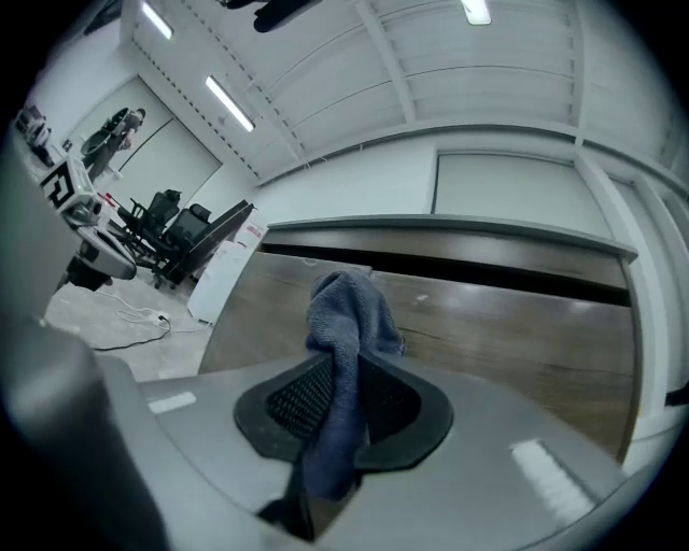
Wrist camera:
Input: Is the spot at (x=327, y=375) more in the foreground than the spot at (x=394, y=124)?
Output: Yep
Input: How far is the spot at (x=242, y=361) to the spot at (x=320, y=258)? Roughly is fine. Reply in plain English.
Output: 25 cm
Input: Need the farther of the spot at (x=242, y=361) and the spot at (x=450, y=164) from the camera. Reply in plain English.
Output: The spot at (x=450, y=164), it's more distant.
Input: Estimate how far from the lens the spot at (x=293, y=211) is. Roughly is fine. Reply in plain English.
Output: Looks like 172 cm.
Input: How far away does the spot at (x=224, y=279) sit from the point where this was shot? Roughly is fine. Reply in plain English.
Output: 132 cm or so.
Input: Measure the straight-line distance from the spot at (x=224, y=279) to the spot at (x=293, y=211). Roughly is fine. Reply in plain English.
Output: 102 cm or so.
Input: What distance separates the spot at (x=320, y=258) from the camera? Roughly is fine. Reply in plain English.
Output: I'd say 30 cm.
Input: What's the as-the-crow-flies distance from the spot at (x=450, y=164) to the spot at (x=327, y=375)? Roughly is fine. Reply in plain English.
Output: It's about 194 cm.
